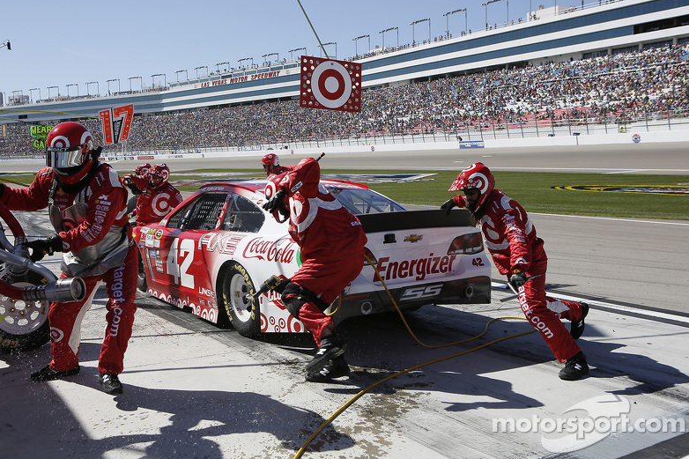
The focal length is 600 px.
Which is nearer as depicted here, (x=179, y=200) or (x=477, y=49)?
(x=179, y=200)

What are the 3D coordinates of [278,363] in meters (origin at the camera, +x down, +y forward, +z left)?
(1.02, 4.55, 0.50)

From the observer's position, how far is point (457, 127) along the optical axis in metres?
44.7

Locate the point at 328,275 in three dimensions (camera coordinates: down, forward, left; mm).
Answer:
(327, 4249, 116)

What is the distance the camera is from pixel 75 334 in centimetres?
423

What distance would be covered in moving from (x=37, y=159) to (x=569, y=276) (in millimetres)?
83102

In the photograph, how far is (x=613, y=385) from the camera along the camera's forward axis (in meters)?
4.03

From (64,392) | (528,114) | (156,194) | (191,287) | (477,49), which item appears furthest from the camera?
(477,49)

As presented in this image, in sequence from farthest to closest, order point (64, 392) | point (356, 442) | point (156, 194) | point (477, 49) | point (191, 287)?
point (477, 49) > point (156, 194) > point (191, 287) > point (64, 392) > point (356, 442)

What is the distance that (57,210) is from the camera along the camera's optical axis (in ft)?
13.5

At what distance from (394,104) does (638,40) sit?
23132 millimetres

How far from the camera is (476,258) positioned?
5.16 meters

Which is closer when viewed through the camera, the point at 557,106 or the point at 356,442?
the point at 356,442

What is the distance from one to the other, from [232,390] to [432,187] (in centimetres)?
1864

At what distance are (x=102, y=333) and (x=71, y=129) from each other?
225cm

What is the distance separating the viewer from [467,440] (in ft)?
10.7

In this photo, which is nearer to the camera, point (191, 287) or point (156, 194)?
point (191, 287)

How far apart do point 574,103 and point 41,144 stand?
3531 cm

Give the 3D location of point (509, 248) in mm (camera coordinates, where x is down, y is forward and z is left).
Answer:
(141, 4539, -1261)

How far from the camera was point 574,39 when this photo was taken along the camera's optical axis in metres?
59.0

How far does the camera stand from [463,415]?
3.60m

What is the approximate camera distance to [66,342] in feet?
13.8

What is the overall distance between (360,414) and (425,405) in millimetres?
426
